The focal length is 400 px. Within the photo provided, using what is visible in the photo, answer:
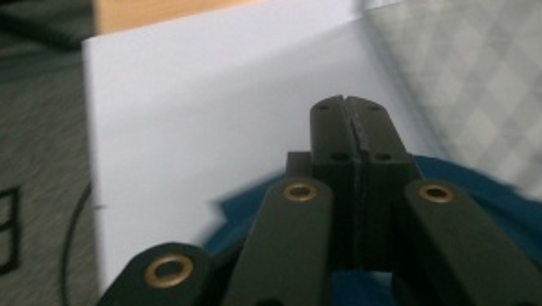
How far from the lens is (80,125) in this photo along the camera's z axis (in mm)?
1142

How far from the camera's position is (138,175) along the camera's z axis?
218 millimetres

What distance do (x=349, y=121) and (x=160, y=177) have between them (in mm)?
137

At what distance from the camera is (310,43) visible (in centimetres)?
25.4

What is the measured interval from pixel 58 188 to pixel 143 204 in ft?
3.16

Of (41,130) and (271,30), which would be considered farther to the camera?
(41,130)

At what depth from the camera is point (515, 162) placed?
0.612ft

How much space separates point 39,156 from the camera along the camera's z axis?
110.5cm

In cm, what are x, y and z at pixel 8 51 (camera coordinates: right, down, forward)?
(-78.7, -31.0, 129.9)

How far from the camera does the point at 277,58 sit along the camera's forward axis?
25.0cm

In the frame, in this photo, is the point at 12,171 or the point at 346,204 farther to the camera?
the point at 12,171

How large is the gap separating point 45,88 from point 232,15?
1.13 metres

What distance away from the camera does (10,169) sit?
1096mm

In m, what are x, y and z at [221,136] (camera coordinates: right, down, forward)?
(-0.026, -0.009, 0.225)

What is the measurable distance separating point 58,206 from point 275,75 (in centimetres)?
95.4

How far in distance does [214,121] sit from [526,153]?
16.5 cm

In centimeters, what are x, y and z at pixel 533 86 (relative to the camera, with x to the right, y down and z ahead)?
(14.6, -3.7, 20.7)

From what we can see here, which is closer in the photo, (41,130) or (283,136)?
(283,136)

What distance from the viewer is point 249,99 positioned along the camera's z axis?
0.24m

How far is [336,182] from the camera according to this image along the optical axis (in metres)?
0.09

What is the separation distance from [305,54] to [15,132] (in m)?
1.14

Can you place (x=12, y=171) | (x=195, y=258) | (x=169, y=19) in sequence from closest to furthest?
(x=195, y=258) < (x=169, y=19) < (x=12, y=171)

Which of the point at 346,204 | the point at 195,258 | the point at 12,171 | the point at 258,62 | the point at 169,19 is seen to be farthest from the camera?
the point at 12,171
